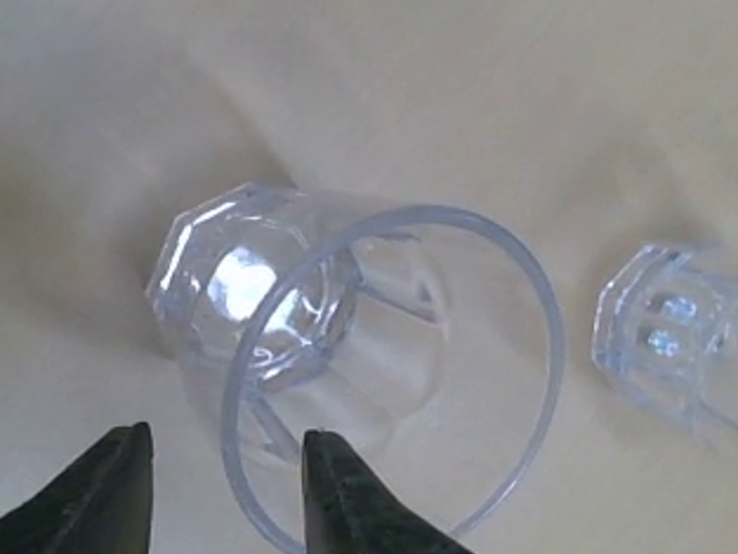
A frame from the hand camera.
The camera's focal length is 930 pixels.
* **the point at (654, 196) vs the point at (486, 64) nearer camera:** point at (486, 64)
* **camera depth of the point at (717, 152) (inches):** 10.7
* **3D distance between the point at (717, 152) and the point at (8, 253) (inches):** 7.6
* **sensor-to-point at (312, 253) distance (inches):** 8.3
* **sensor-to-point at (8, 253) distance (inches):** 7.2
